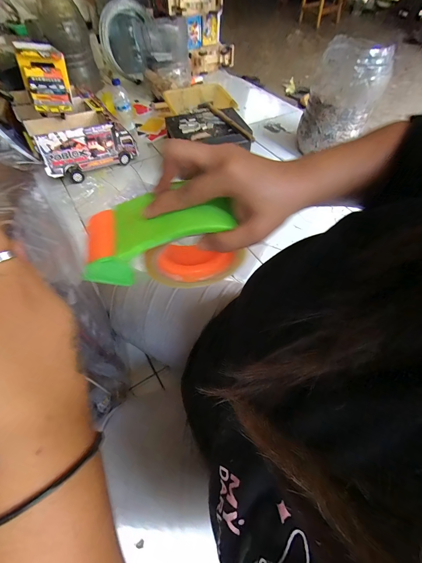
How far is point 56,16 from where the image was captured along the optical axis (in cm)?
104.9

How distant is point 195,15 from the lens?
1.296 meters

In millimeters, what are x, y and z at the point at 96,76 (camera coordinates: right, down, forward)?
(-598, -1071, 1289)

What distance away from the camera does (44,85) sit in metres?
0.734

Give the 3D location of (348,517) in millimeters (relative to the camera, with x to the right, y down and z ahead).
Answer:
(67, 114, 119)

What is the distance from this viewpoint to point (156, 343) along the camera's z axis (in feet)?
1.546

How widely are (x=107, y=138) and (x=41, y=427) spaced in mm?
971

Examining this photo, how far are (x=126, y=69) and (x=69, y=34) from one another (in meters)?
0.497

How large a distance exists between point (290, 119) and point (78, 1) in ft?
3.890

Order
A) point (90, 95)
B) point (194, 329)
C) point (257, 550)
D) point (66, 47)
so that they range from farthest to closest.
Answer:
point (66, 47)
point (90, 95)
point (194, 329)
point (257, 550)

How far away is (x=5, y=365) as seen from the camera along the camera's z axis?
0.125m

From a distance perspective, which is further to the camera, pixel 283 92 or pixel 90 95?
pixel 283 92

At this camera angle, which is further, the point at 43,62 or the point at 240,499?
the point at 43,62

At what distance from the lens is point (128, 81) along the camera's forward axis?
1409 mm

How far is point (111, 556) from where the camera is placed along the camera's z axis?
13.6 centimetres

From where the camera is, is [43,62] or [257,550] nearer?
[257,550]

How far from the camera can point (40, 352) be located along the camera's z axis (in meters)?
0.138

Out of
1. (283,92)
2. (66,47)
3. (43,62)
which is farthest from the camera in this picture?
(283,92)

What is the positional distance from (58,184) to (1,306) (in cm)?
96.1

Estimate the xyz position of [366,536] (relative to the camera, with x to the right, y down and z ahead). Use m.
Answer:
(0.071, 0.116, 0.112)

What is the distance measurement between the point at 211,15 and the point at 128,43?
482mm

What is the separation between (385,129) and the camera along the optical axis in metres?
0.269

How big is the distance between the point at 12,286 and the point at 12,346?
33 millimetres
